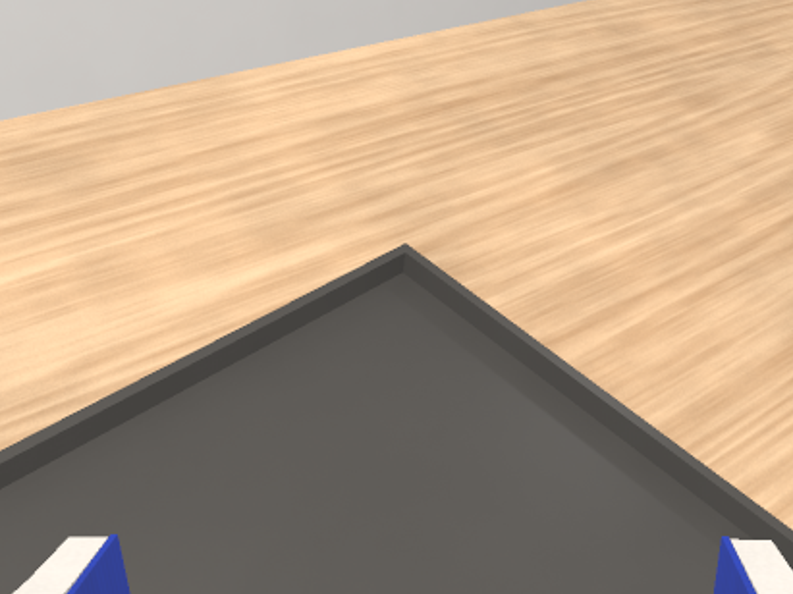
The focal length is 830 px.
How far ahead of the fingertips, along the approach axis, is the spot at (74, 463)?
0.083 metres
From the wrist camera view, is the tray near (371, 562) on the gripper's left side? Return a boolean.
True
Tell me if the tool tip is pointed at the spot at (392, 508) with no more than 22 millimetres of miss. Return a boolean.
False
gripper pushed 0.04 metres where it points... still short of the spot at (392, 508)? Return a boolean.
True
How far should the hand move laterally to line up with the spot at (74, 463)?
Left 0.097 metres
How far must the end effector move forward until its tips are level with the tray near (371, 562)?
0.070 metres
